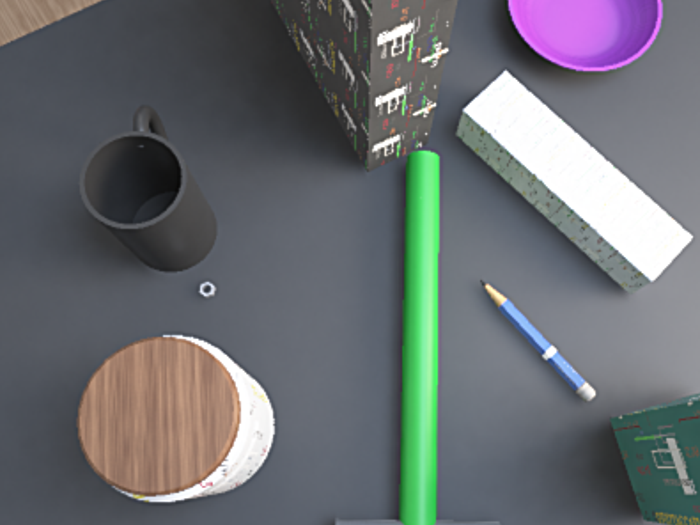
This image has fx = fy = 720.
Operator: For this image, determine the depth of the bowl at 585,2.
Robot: 23.6 inches
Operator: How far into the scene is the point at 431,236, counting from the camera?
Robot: 20.6 inches
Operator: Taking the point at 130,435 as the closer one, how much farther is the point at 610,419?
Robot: 5.2 inches
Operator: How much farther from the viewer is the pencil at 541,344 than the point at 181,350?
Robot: 5.0 inches
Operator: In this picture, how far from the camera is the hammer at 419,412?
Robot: 19.1 inches
